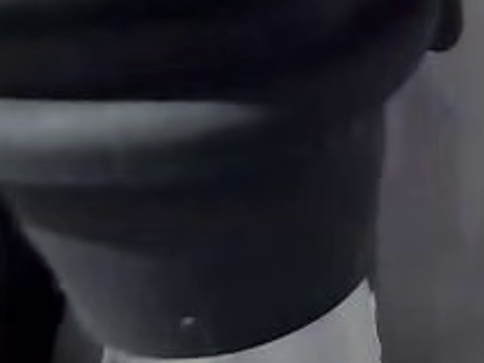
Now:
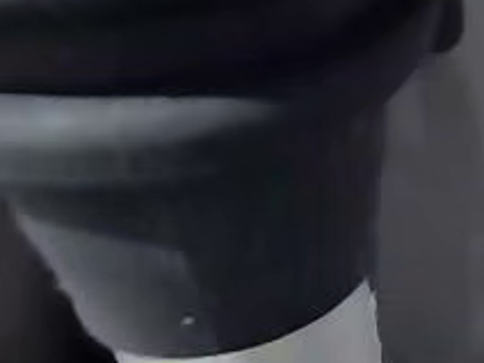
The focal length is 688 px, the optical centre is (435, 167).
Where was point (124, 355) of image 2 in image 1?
on the gripper
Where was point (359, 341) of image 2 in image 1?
on the gripper
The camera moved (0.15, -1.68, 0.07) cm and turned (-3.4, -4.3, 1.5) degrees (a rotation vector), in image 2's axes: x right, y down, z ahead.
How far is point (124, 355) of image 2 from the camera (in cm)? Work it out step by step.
Match in image 1: it moves with the camera, so can't triangulate
Depth by eye ≈ 6.5 cm
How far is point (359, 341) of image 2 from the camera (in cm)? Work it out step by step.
Match in image 1: it moves with the camera, so can't triangulate
Depth by eye ≈ 7.6 cm
